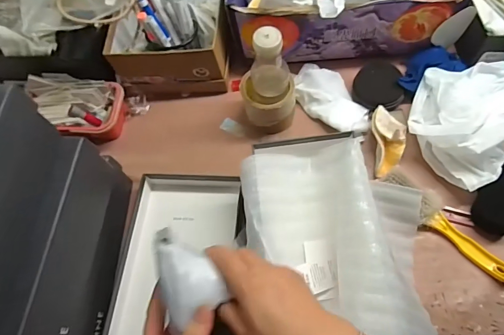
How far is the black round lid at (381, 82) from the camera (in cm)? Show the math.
Edges: (351, 93), (404, 93)
Physical size ≈ 9.6 cm
Size in the image = 404 − 351 = 53 px
Focal length ≈ 370 px
Distance = focal length × physical size ÷ size in the image = 370 × 9.6 ÷ 53 = 67.0 cm
